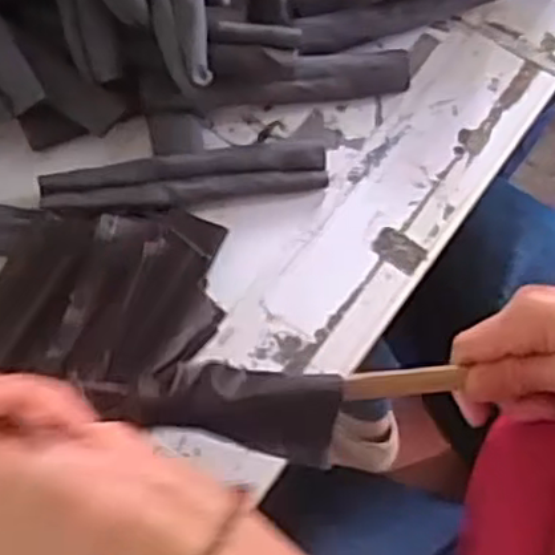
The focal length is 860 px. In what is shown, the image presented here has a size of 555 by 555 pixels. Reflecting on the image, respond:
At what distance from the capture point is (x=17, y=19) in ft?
1.83

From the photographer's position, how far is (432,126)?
598 millimetres

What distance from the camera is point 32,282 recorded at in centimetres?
50.7

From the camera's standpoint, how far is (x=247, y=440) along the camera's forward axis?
0.43m

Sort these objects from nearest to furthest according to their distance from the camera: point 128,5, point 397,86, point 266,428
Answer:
point 266,428 → point 128,5 → point 397,86

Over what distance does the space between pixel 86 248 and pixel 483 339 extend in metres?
0.23

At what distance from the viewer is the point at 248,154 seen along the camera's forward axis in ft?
1.83

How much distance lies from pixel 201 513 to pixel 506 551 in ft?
0.59

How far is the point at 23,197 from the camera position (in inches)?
22.08

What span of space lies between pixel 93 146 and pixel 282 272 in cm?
15.5

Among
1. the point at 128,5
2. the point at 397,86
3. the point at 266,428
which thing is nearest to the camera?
the point at 266,428

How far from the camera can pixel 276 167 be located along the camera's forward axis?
1.845 feet

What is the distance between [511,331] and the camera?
1.517 ft

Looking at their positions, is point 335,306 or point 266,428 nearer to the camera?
point 266,428

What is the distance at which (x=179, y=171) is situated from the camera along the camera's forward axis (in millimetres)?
553

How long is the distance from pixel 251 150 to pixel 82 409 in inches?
9.29

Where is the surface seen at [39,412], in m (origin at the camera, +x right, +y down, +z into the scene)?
(-0.099, 0.054, 0.368)

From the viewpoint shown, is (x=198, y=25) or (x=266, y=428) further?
(x=198, y=25)

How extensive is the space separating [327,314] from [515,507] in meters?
0.15

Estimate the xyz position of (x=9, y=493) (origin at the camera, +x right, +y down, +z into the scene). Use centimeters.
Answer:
(-10.8, 8.5, 36.0)

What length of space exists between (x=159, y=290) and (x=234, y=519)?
18.0 centimetres

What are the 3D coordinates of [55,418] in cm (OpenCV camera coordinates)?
(-9.3, 5.8, 37.1)
